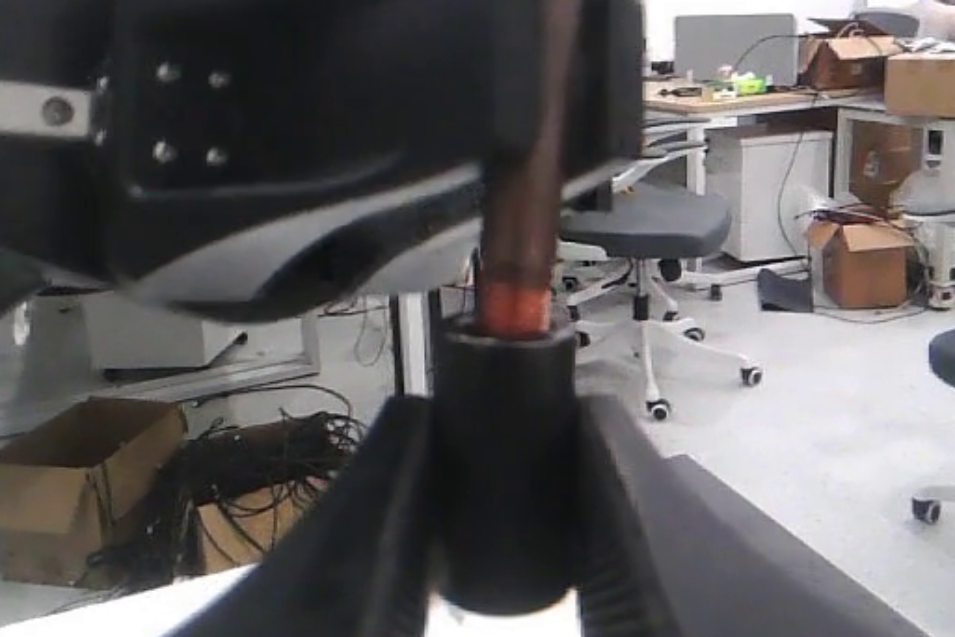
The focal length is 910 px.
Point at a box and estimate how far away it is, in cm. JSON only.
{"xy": [64, 488], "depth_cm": 177.8}
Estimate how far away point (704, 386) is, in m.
2.569
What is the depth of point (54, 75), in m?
0.137
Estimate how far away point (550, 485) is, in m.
0.106
